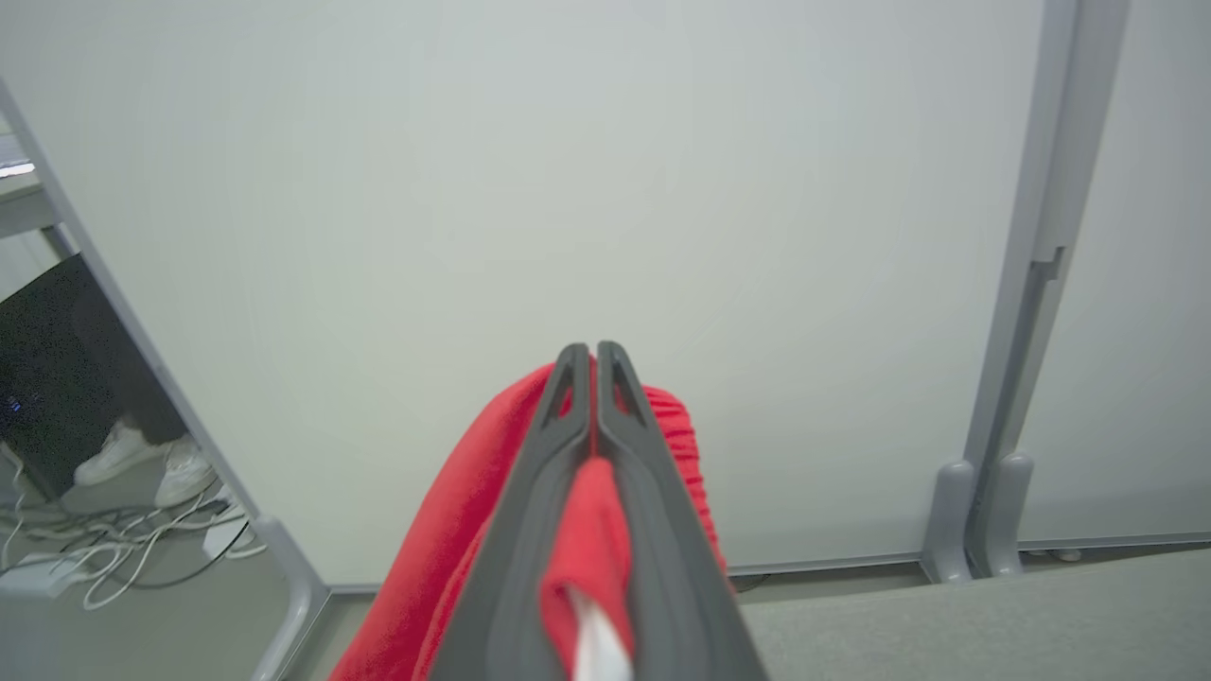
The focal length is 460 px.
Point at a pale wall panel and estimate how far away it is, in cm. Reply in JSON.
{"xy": [567, 189], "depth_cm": 44.0}
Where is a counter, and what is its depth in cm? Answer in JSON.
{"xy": [993, 606], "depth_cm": 29.9}
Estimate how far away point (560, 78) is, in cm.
39.9
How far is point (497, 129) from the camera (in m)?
0.420
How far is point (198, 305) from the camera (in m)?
0.525
